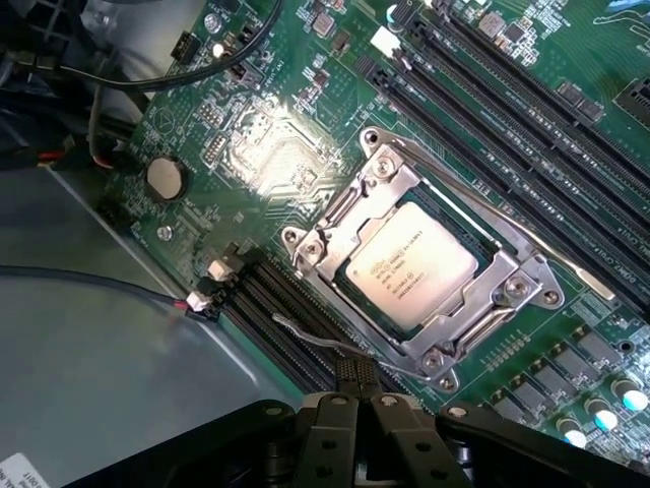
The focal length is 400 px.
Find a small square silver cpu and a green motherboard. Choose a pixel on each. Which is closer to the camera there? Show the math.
Small square silver cpu: at (413, 264), depth: about 15.9 cm
Green motherboard: at (234, 126), depth: about 18.1 cm
Comparison: 15.9 < 18.1
Answer: small square silver cpu
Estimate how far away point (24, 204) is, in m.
0.181
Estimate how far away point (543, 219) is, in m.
0.147
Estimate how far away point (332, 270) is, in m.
0.171
